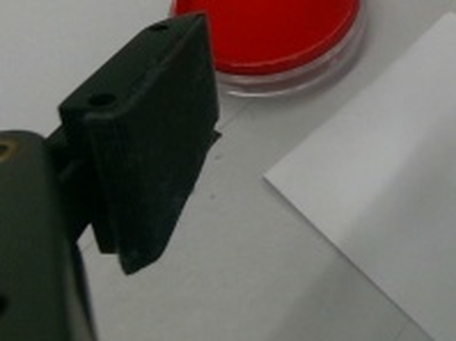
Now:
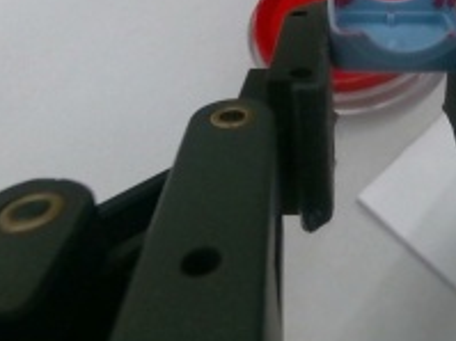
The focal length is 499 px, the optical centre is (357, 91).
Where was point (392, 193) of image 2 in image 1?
[297, 173]
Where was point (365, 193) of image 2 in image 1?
[270, 173]
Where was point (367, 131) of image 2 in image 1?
[283, 112]
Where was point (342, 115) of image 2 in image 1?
[257, 97]
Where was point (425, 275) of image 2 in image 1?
[321, 249]
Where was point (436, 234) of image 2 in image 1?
[335, 211]
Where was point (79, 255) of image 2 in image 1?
on the gripper
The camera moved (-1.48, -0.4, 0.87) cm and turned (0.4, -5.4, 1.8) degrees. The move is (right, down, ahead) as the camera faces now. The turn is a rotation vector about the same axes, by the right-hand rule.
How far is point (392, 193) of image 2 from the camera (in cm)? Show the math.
Match in image 1: (297, 173)
Lens distortion: small
Without the rotation = (297, 173) rotated by (-0.4, 5.4, -1.8) degrees = (347, 177)
Disparity in x = 347 - 392 = -45 px
Pixels from centre = 347 - 357 = -10 px
Depth = (focal length * move right - pixels from centre * move ahead) / disparity = (499 * (-1.48) - (-10) * 0.87) / (-45) = (-738.52 - (-8.7)) / (-45) = -729.82 / (-45) = 16.2 cm
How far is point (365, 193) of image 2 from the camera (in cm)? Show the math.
Match in image 1: (270, 173)
Lens distortion: small
Without the rotation = (270, 173) rotated by (-0.4, 5.4, -1.8) degrees = (320, 178)
Disparity in x = 320 - 365 = -45 px
Pixels from centre = 320 - 357 = -37 px
Depth = (focal length * move right - pixels from centre * move ahead) / disparity = (499 * (-1.48) - (-37) * 0.87) / (-45) = (-738.52 - (-32.19)) / (-45) = -706.33 / (-45) = 15.7 cm
